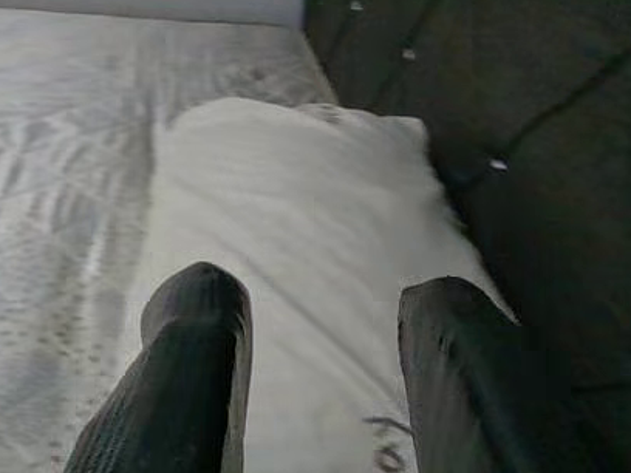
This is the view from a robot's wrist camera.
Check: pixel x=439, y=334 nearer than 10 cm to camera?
yes

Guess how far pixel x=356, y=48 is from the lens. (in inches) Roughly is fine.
The camera sees pixel x=356, y=48 at a depth of 40 in.

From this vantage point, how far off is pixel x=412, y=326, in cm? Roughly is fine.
The estimated depth of pixel x=412, y=326 from the camera is 10 cm.

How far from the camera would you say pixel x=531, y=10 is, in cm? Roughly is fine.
From the lens, pixel x=531, y=10 is about 56 cm away.

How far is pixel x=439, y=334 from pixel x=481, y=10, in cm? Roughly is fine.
The straight-line distance between pixel x=439, y=334 and pixel x=481, y=10 is 62 cm.

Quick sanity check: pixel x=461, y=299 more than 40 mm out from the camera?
yes

